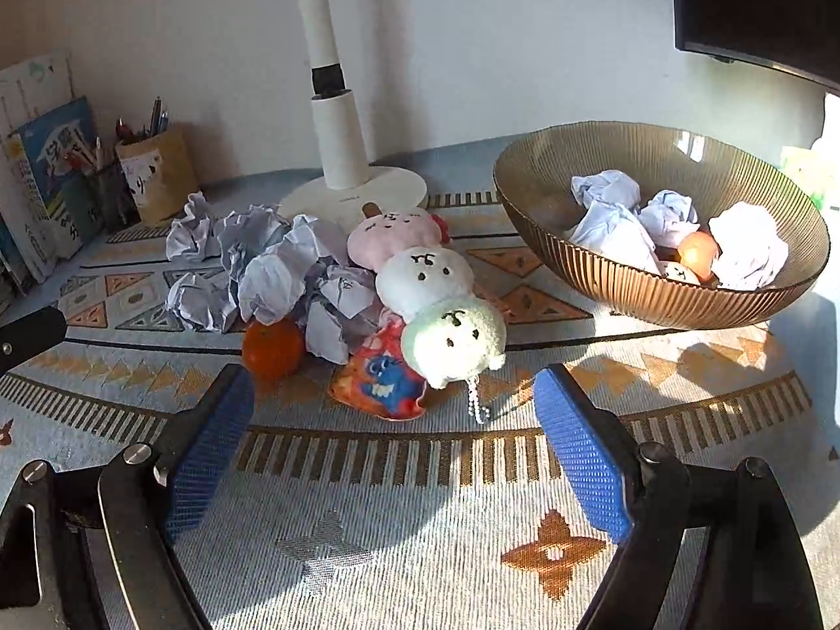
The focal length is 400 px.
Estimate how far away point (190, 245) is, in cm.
34.8
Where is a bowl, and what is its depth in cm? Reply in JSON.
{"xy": [719, 175], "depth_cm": 28.4}
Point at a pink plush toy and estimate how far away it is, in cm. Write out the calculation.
Location: (387, 234)
Edges: (349, 255), (435, 217)
Size in pixels = √((435 - 349)² + (255 - 217)²) = 94 px
Actual size ≈ 5.6 cm
Depth = focal length × actual size / size in pixels = 400 × 5.6 / 94 = 23.8 cm
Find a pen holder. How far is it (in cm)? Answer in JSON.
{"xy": [158, 172], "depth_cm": 43.4}
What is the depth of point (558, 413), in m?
0.094
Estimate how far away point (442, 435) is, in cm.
19.2
